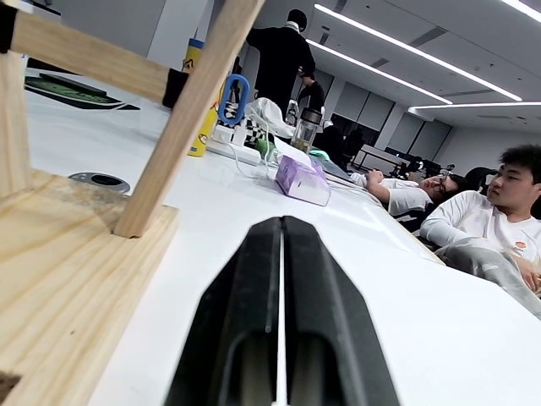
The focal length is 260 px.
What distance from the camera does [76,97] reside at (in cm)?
64.4

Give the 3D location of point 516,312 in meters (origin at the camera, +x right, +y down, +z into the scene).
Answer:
(0.357, 0.146, 0.375)

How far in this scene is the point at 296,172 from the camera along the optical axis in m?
0.51

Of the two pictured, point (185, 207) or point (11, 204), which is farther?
point (185, 207)

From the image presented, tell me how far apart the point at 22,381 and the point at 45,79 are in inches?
36.57

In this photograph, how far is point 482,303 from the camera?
364 mm

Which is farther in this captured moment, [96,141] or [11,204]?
[96,141]

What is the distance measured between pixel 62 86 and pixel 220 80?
2.651ft

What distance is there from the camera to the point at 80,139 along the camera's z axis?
0.39 meters

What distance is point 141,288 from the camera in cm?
15.4

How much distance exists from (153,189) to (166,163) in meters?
0.02

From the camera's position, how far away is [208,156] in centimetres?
60.7

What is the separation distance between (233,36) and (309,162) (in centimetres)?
41.1

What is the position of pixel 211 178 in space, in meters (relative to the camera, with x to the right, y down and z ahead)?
(-0.114, -0.063, 0.457)

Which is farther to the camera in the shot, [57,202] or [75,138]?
[75,138]

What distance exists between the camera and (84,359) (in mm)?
102

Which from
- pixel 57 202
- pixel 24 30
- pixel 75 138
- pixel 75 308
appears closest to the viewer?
pixel 75 308

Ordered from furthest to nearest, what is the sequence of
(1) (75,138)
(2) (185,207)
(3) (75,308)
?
(1) (75,138) > (2) (185,207) > (3) (75,308)

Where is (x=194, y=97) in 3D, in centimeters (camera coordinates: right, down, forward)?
(-5.3, -7.6, 16.7)

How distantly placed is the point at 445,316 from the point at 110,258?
1.091 ft

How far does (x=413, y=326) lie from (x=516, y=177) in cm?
108.4

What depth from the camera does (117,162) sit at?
36.4cm

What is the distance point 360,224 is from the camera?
52.7 cm
